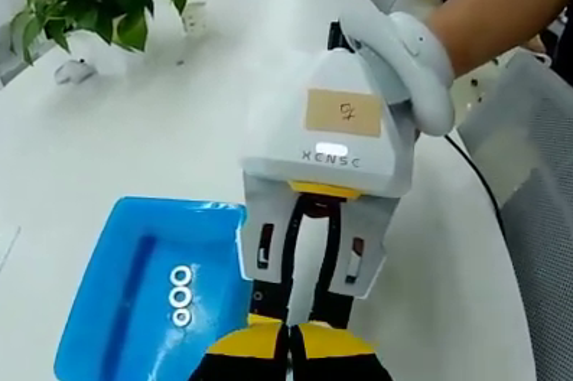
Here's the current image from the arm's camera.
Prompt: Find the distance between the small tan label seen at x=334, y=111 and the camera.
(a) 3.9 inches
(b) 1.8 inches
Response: (a)

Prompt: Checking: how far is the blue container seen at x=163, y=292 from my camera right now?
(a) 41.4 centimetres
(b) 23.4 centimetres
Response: (b)

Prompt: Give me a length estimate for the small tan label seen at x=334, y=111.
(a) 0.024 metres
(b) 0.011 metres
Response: (a)

